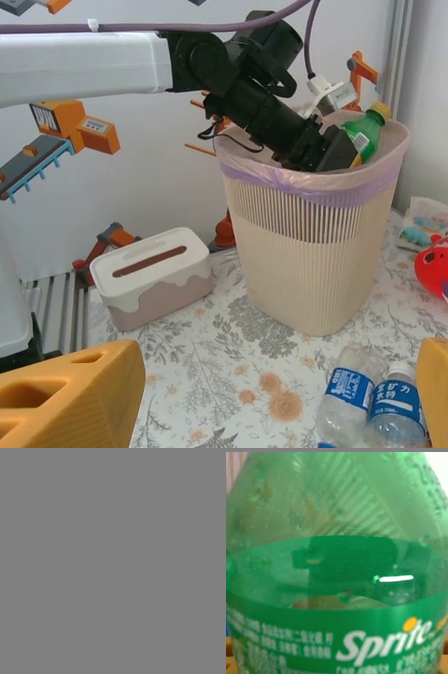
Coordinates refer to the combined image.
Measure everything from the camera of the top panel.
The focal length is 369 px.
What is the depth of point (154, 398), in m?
0.516
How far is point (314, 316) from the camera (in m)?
0.563
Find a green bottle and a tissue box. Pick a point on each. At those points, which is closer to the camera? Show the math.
Green bottle: pixel (363, 131), depth ≈ 49.1 cm
Tissue box: pixel (151, 271), depth ≈ 61.5 cm
Depths: 49.1 < 61.5
Closer: green bottle
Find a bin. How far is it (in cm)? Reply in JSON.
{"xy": [305, 253], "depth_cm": 49.0}
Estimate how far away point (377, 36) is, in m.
0.761
